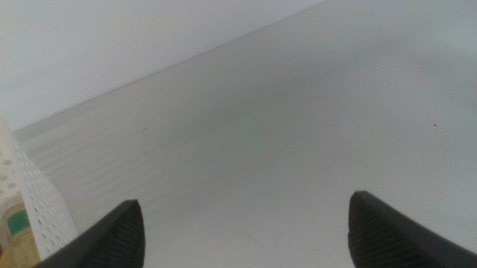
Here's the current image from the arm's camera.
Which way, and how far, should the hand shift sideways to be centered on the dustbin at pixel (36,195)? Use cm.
19.9 centimeters to the left
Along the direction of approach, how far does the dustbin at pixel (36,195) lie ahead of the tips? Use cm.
About 18.5 centimeters
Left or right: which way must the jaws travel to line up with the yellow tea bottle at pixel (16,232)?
Left
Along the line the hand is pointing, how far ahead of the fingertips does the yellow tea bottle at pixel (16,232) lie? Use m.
About 0.192 meters
